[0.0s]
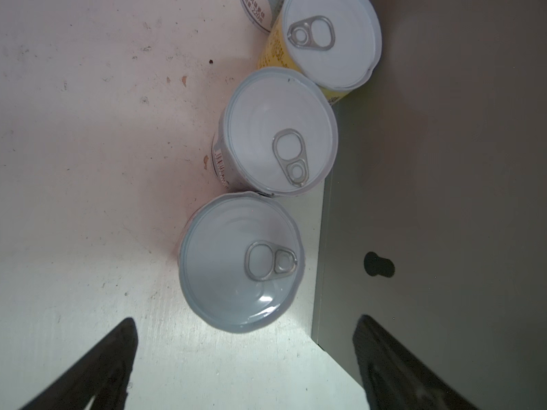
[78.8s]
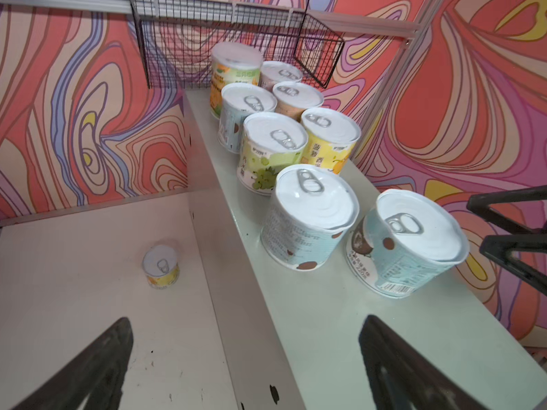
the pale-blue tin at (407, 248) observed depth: 18.0 cm.
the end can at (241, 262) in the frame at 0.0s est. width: 7.4 cm.
